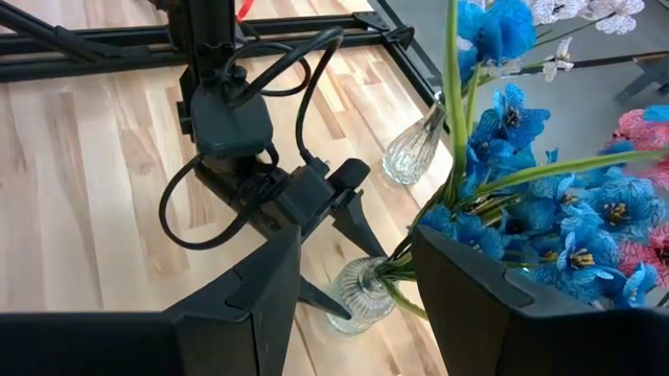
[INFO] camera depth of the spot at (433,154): 48.1 cm
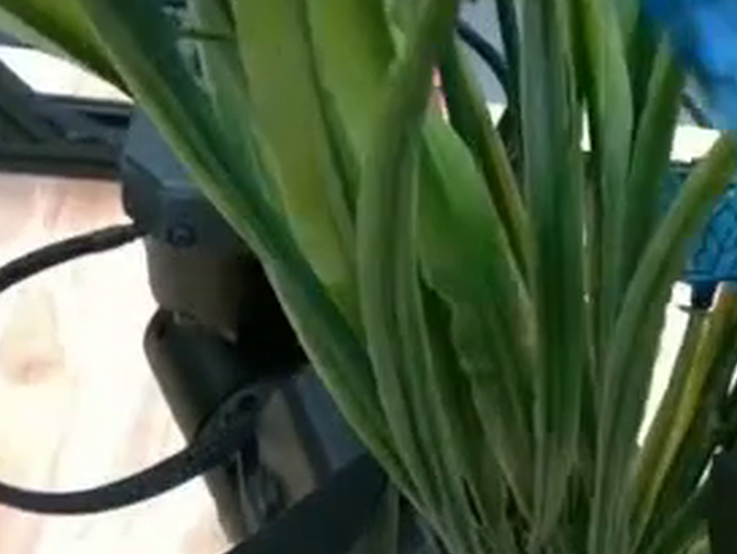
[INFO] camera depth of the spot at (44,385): 42.3 cm
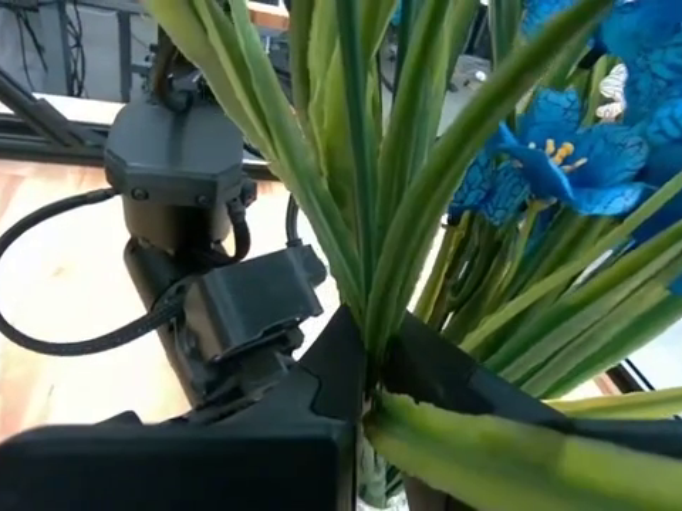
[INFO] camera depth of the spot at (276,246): 47.6 cm
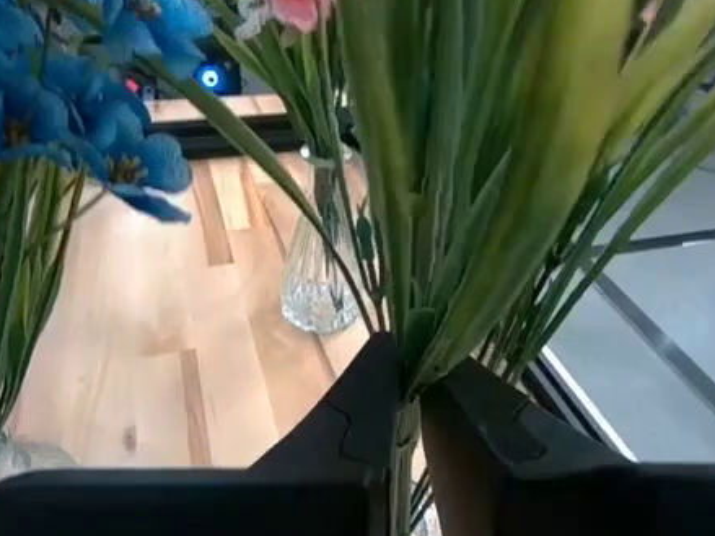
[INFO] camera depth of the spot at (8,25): 11.7 cm
